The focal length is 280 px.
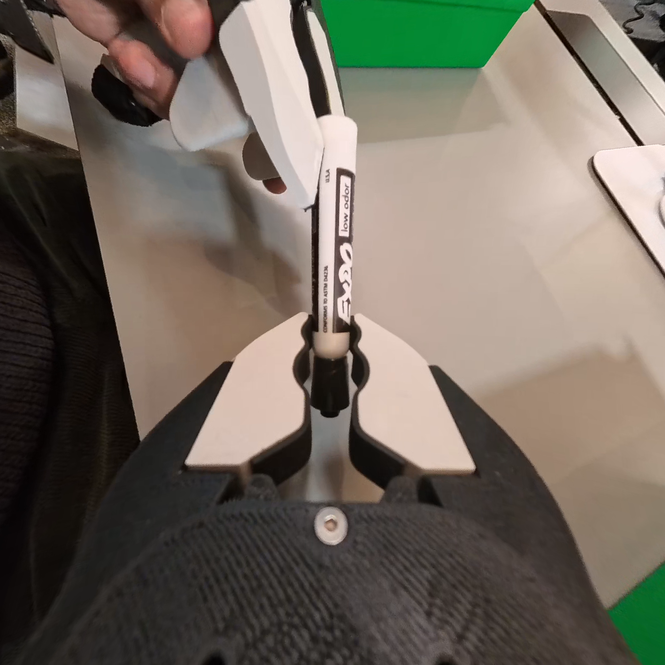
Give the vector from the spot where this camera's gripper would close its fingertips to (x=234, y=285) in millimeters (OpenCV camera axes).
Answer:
(-62, -23, 32)

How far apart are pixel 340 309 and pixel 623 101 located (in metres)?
0.561

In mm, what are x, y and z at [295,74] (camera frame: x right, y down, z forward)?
(-13, -89, 96)

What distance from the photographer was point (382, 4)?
0.223m

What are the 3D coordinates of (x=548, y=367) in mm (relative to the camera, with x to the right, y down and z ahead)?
(166, 27, 215)

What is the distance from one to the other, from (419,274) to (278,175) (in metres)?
0.122

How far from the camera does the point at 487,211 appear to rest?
0.252m

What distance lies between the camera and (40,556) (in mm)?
156

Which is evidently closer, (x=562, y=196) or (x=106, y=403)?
(x=106, y=403)

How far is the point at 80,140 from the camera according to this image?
18.2 centimetres

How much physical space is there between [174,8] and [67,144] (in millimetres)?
858

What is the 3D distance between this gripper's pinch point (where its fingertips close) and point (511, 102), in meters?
0.365

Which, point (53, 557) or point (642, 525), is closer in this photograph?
point (53, 557)

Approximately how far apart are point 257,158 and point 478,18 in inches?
11.32

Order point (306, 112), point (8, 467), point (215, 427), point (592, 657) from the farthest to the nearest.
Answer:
1. point (8, 467)
2. point (306, 112)
3. point (215, 427)
4. point (592, 657)

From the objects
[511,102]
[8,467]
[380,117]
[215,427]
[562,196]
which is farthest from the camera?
[511,102]

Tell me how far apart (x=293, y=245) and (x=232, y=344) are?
8.1 centimetres

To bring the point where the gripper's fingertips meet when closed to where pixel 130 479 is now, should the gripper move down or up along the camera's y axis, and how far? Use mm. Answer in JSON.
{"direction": "down", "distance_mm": 39}

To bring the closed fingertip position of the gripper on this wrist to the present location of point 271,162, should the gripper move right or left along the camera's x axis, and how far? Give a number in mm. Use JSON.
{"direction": "left", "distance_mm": 33}

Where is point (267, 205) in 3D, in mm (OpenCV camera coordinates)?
(-47, -92, 201)

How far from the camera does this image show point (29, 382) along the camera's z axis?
6.16 inches

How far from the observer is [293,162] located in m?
0.101

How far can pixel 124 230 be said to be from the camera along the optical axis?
0.562 ft

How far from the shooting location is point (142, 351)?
0.504 feet

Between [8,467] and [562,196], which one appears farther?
[562,196]

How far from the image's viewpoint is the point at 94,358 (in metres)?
0.193

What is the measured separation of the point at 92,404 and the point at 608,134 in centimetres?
59.5
